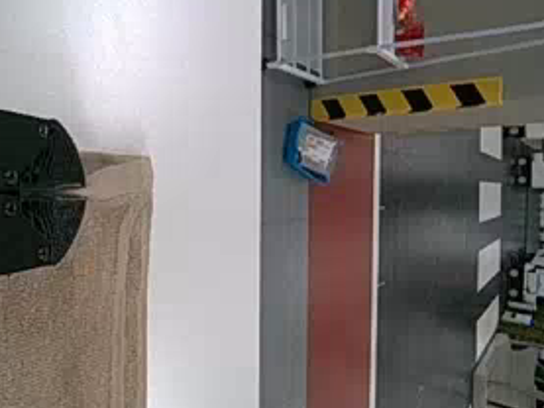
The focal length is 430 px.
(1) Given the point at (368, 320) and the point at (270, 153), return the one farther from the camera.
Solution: The farther one is the point at (368, 320).
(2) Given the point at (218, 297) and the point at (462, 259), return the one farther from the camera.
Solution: The farther one is the point at (462, 259).
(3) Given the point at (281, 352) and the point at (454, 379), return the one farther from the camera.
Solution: The farther one is the point at (454, 379).
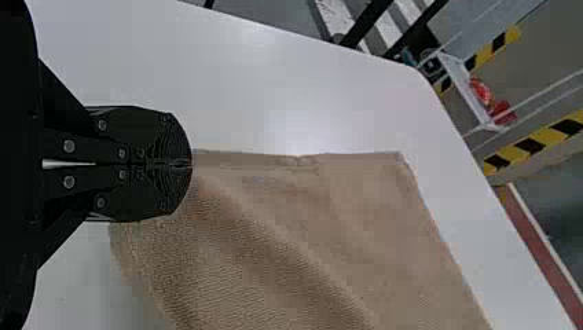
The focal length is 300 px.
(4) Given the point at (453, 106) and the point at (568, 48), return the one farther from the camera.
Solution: The farther one is the point at (453, 106).
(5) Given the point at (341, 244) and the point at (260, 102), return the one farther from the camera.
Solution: The farther one is the point at (260, 102).
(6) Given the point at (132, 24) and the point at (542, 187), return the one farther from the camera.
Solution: The farther one is the point at (542, 187).
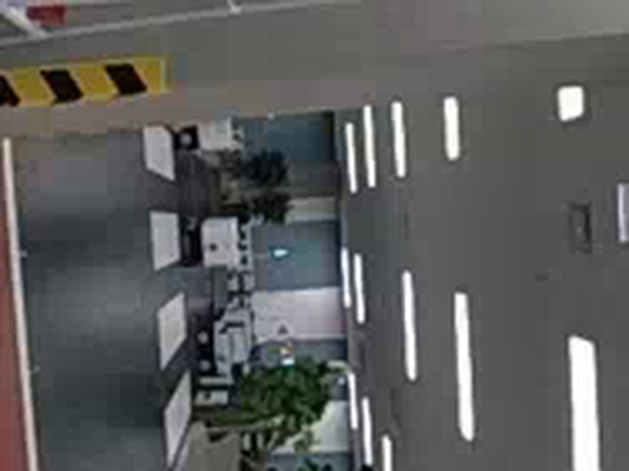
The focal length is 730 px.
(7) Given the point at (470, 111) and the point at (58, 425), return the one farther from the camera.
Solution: The farther one is the point at (470, 111).
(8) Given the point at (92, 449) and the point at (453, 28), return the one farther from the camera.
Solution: The farther one is the point at (92, 449).
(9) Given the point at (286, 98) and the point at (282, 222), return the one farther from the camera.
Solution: The farther one is the point at (282, 222).
